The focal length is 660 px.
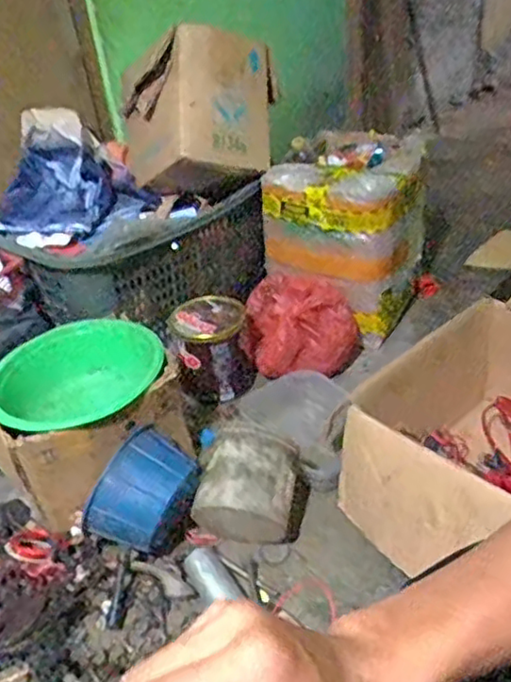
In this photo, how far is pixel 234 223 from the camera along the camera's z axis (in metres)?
1.336

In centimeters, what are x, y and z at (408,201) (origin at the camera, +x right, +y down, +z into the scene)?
(28.1, -25.6, 122.1)

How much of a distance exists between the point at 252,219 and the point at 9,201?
1.620ft

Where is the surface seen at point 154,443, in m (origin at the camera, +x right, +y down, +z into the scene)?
(-0.147, 0.149, 0.953)

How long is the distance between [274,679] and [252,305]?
1.204 m

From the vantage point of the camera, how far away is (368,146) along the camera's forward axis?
4.435ft

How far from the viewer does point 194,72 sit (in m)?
1.221

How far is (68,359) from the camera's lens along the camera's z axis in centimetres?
110.1

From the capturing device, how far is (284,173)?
4.260 ft

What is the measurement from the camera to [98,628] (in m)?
0.889

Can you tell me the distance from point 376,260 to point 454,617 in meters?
1.030

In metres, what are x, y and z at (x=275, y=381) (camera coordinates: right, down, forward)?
(0.037, 0.075, 1.216)

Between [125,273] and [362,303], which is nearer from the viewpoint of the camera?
[125,273]

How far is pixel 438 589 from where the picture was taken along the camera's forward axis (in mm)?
330

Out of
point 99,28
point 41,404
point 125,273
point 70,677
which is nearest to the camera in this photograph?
point 70,677

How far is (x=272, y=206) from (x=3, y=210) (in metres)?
0.544

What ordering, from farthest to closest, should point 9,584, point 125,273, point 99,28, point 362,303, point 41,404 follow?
point 99,28 → point 362,303 → point 125,273 → point 41,404 → point 9,584

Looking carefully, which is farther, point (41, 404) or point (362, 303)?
point (362, 303)

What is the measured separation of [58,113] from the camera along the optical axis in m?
1.351

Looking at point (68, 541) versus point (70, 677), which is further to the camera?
point (68, 541)

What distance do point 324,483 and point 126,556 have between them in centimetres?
31.7

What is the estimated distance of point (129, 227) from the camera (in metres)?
1.104

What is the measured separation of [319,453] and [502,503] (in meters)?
0.425
